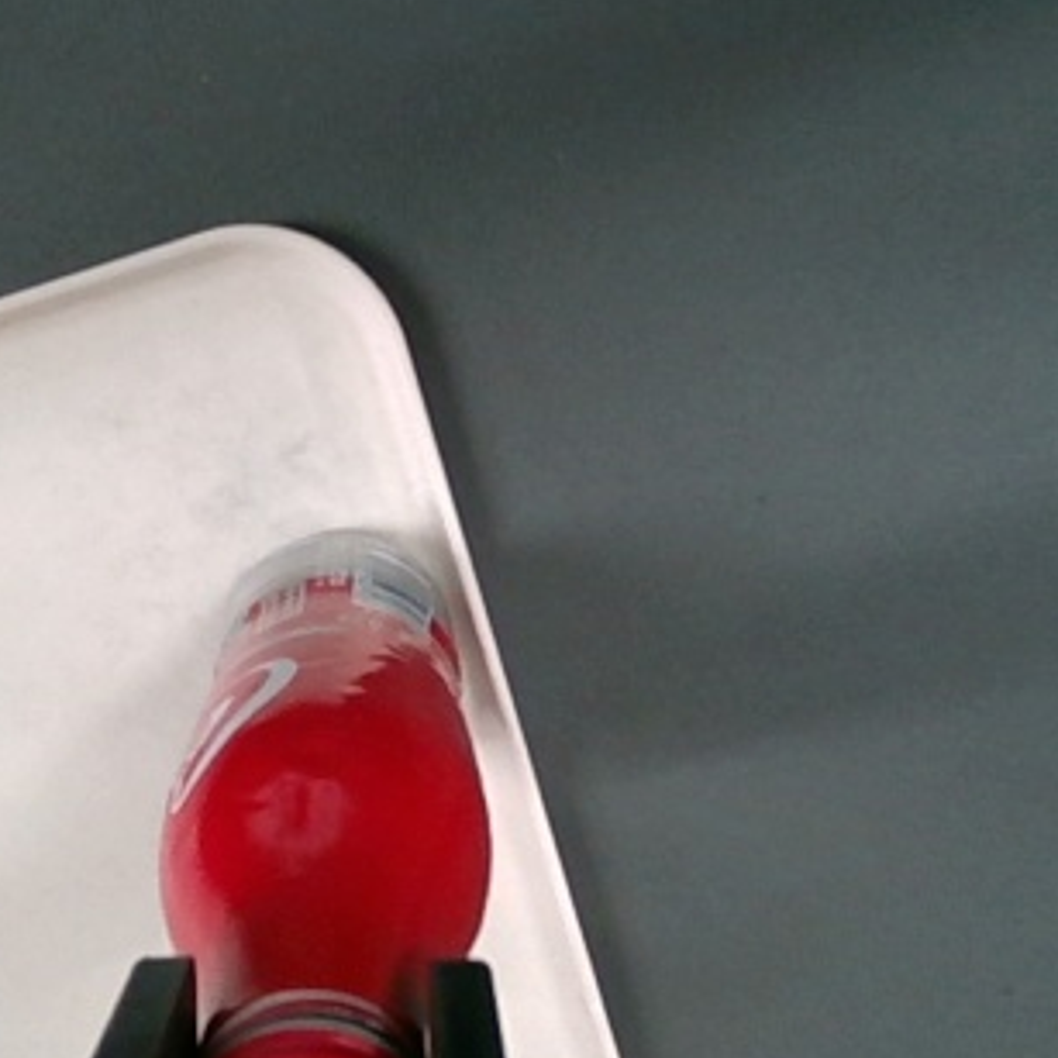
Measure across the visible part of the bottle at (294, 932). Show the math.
Actual size ≈ 4.2 cm
Opposite edges: (170, 932), (477, 932)
Apparent size = 477 - 170 = 307 px
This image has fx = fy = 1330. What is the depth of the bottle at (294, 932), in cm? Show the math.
Distance = focal length · actual size / apparent size = 1330 · 4.2 / 307 = 18.2 cm
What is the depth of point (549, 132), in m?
0.281
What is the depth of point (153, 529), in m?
0.302
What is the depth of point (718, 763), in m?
0.311
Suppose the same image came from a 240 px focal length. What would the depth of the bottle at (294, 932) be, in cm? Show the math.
Distance = focal length · actual size / apparent size = 240 · 4.2 / 307 = 3.3 cm
